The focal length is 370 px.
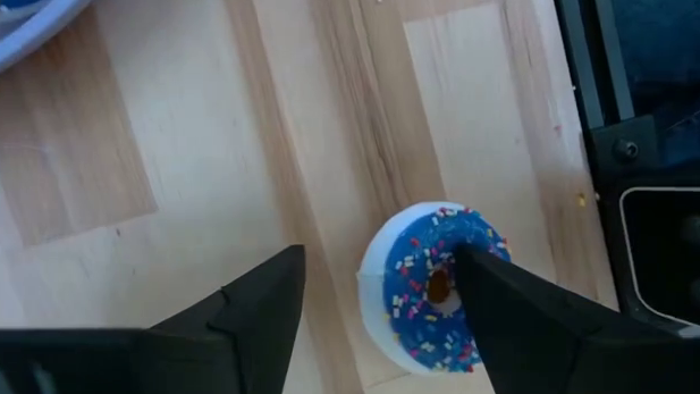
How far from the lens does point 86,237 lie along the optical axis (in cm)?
10.0

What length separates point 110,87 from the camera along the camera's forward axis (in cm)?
9.9

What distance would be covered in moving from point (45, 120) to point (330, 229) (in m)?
0.082

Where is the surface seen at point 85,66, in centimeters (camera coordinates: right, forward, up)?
(-7.1, 9.8, 3.5)

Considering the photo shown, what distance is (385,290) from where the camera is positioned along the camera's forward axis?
0.095 m

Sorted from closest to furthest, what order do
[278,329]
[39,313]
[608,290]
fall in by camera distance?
[278,329]
[39,313]
[608,290]

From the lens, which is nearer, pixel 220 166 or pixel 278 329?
pixel 278 329

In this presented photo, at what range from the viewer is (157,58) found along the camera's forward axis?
10.0 cm

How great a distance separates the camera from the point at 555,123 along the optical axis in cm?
11.7

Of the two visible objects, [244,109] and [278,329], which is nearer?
[278,329]

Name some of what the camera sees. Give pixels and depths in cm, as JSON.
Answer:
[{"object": "dark-blue sprinkled donut", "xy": [430, 288], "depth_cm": 9.9}]

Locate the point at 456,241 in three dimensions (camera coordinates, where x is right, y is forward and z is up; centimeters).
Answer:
(2.9, 9.9, -1.2)

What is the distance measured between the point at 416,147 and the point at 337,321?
5.8 cm

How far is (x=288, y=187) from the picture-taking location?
107mm

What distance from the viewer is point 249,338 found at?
6.3 centimetres

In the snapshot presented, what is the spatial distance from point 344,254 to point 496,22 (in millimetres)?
85

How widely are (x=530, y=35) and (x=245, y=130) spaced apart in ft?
0.303

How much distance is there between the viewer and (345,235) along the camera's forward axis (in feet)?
0.361
